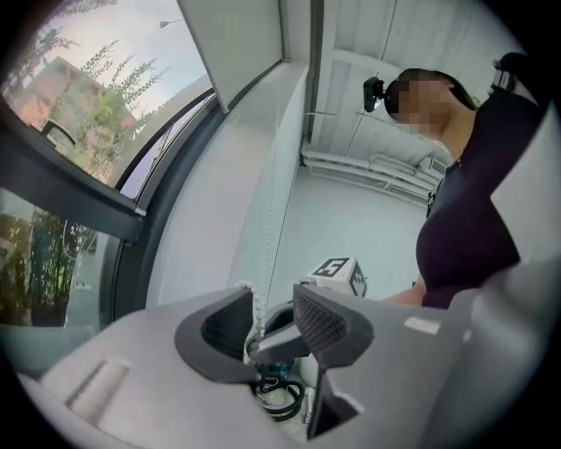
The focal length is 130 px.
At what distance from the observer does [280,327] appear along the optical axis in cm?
15.5

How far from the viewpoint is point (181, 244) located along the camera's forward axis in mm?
276

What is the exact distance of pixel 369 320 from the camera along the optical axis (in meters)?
0.048

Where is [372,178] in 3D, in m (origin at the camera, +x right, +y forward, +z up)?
(1.616, 1.893, 0.741)

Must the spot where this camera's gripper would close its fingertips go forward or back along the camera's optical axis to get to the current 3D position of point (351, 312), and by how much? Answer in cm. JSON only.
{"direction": "back", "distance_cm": 5.1}

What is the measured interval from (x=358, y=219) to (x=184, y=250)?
2145mm

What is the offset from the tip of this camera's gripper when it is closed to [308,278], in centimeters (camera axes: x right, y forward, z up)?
(4.3, 9.2, -3.8)

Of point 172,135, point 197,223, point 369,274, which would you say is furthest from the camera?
point 369,274

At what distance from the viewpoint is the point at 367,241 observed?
173.0cm

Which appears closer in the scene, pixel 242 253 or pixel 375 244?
pixel 242 253

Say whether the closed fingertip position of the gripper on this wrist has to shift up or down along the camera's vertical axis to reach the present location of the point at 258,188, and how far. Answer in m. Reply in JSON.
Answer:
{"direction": "up", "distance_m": 0.136}

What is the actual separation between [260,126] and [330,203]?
1.774m

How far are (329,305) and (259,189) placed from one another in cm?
29.2

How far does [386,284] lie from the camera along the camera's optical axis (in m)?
1.514

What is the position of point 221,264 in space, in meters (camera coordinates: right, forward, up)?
(-0.115, 0.254, -0.087)

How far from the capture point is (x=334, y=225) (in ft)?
5.974

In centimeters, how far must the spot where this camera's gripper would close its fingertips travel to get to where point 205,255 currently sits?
22.5

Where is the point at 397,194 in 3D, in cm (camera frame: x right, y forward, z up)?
(215.1, 186.3, 50.2)

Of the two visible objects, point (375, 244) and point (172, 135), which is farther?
point (375, 244)

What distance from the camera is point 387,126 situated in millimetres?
1201

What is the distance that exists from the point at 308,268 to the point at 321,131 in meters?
1.922

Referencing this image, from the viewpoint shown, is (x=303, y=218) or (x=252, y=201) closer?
(x=252, y=201)

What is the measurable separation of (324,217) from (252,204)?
1.731 meters

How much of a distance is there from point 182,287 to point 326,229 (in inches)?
71.26

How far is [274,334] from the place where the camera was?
117 millimetres

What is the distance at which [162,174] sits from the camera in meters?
0.286

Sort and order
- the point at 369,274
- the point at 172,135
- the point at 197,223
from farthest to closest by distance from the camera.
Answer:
1. the point at 369,274
2. the point at 172,135
3. the point at 197,223
